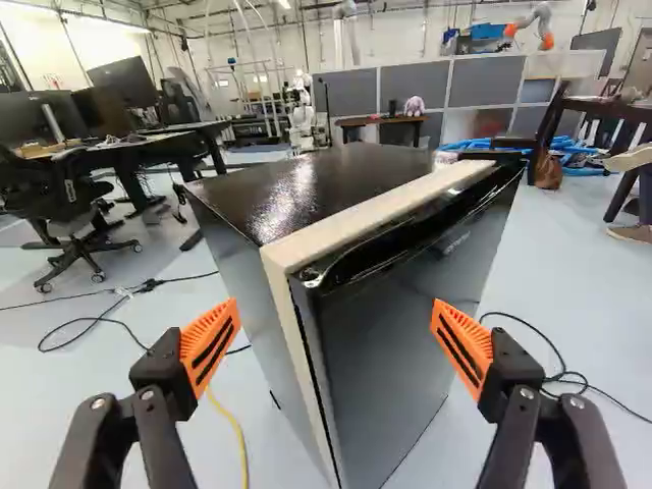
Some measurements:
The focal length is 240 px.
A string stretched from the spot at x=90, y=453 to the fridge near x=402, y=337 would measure 32.8 centimeters.
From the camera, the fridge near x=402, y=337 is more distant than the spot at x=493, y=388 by 23.6 centimeters.
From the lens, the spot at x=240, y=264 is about 33.4 centimeters away.
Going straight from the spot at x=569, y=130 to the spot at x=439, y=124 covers 170.0 centimeters.
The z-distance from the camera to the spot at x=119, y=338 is 118.2 centimeters.
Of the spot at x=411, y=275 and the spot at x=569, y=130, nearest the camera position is the spot at x=411, y=275.
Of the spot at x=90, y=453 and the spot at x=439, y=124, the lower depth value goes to the spot at x=90, y=453.
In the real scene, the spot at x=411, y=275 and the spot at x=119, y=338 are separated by 151.2 centimeters, point to point.
